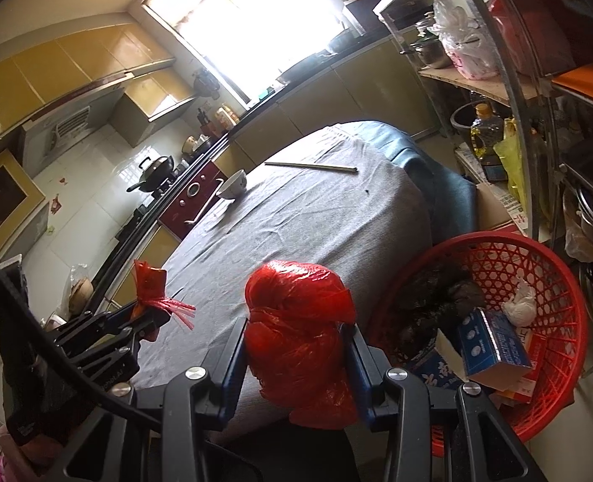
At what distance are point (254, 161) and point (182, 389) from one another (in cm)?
189.7

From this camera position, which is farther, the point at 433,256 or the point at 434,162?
the point at 434,162

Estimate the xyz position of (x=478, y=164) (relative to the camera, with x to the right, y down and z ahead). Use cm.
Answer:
(69.5, -30.3, 78.1)

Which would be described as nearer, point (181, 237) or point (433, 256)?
point (433, 256)

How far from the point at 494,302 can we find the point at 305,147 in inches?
25.28

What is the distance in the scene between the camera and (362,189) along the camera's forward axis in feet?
1.213

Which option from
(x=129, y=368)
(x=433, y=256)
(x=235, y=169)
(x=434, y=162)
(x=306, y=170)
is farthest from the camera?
(x=235, y=169)

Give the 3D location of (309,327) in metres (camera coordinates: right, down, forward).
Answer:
(0.005, 0.036, 0.105)

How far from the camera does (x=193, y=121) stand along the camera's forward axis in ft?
7.163

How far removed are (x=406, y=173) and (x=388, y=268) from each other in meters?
0.136

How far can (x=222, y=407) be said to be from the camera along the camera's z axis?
0.067 metres

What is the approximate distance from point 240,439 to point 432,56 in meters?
1.069

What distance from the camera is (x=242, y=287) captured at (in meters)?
0.400

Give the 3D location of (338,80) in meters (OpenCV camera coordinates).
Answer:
(0.259, -0.991, 1.359)

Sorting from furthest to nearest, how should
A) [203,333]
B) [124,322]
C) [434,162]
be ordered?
[434,162]
[203,333]
[124,322]

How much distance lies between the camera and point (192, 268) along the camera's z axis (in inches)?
25.30

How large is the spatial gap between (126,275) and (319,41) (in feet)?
6.380

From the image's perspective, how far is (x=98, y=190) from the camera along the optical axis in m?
1.300

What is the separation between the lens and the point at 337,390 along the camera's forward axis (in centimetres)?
10.0

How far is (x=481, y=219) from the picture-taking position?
0.393 metres

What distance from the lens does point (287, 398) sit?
9.8cm

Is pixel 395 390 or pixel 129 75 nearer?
pixel 395 390

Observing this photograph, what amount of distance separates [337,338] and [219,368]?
5.1cm
